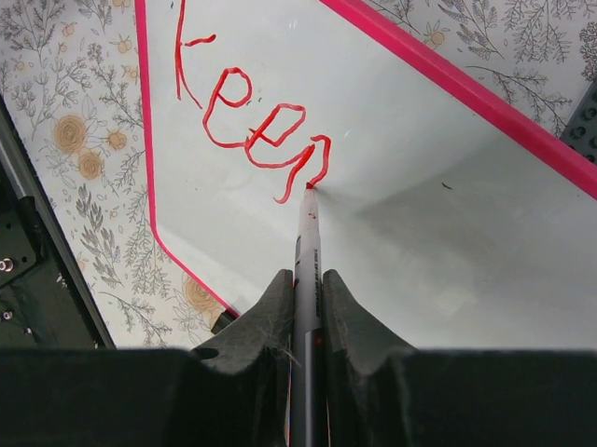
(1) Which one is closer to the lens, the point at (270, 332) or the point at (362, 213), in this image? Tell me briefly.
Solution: The point at (270, 332) is nearer.
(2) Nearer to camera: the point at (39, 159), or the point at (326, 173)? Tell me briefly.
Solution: The point at (326, 173), I think.
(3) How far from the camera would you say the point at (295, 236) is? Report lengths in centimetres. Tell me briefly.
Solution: 21.8 centimetres.
